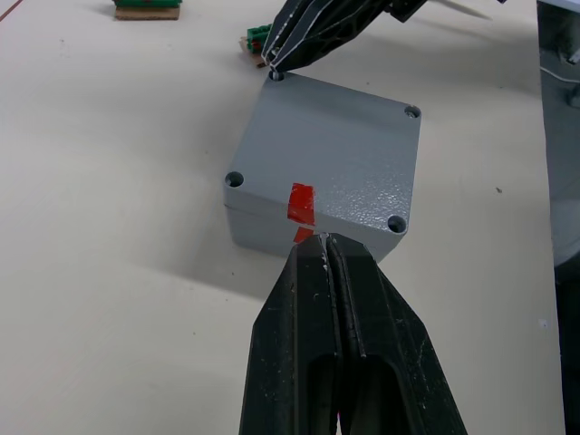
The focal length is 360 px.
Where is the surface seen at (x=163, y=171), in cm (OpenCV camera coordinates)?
(-7.1, -2.5, 19.9)

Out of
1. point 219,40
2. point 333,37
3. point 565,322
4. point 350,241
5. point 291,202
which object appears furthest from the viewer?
point 219,40

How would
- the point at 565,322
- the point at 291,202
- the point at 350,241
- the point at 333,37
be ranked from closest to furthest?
the point at 350,241 → the point at 291,202 → the point at 333,37 → the point at 565,322

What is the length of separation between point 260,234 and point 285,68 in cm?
7.7

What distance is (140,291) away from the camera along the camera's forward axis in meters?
0.167

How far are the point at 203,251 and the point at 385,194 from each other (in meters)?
0.094

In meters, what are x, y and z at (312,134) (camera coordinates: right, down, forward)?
(0.009, -0.035, 0.151)

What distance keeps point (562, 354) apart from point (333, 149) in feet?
0.531

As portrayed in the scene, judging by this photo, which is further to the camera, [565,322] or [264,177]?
[565,322]

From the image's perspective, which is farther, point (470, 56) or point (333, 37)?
point (470, 56)

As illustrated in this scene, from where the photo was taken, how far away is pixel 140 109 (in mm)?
218

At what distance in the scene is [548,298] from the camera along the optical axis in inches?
7.51

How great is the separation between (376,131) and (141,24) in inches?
7.94

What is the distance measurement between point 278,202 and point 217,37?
0.178m

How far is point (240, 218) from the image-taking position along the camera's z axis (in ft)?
0.514

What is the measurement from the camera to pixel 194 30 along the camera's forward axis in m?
0.257

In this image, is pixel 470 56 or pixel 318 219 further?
pixel 470 56

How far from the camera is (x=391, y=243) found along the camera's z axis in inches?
5.62

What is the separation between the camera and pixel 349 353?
2.34 inches

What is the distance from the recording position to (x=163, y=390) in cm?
15.0

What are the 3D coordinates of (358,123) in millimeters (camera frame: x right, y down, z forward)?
(30, -41, 157)

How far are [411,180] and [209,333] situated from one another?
11.2cm

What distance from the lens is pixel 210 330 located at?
16.3 cm
